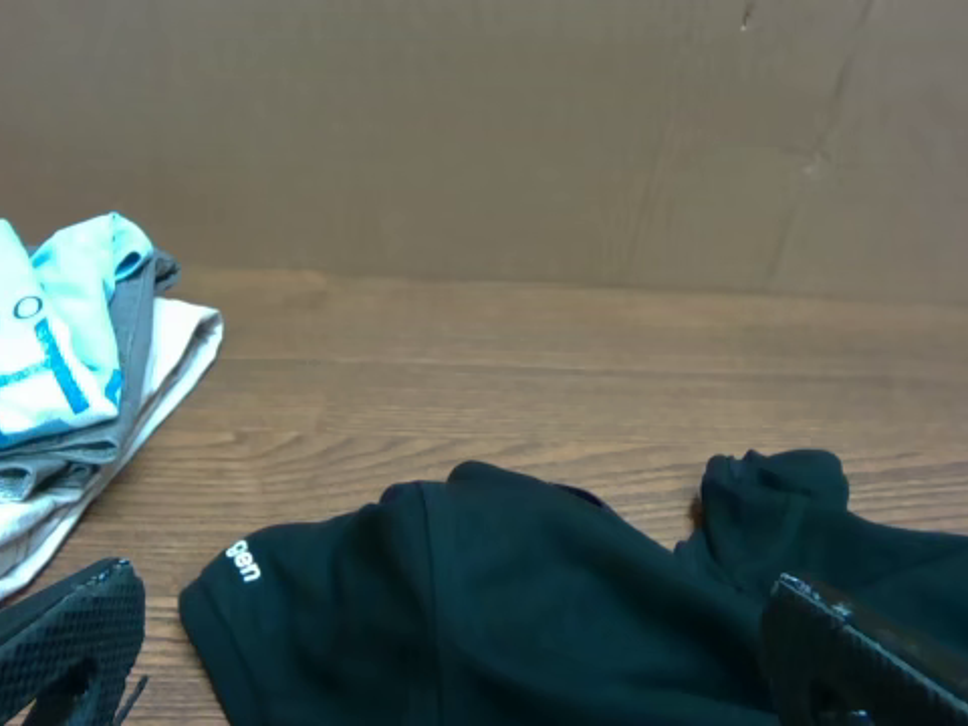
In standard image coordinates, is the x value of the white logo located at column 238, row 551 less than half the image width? Yes
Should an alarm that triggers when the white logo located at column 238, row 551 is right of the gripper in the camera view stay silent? Yes
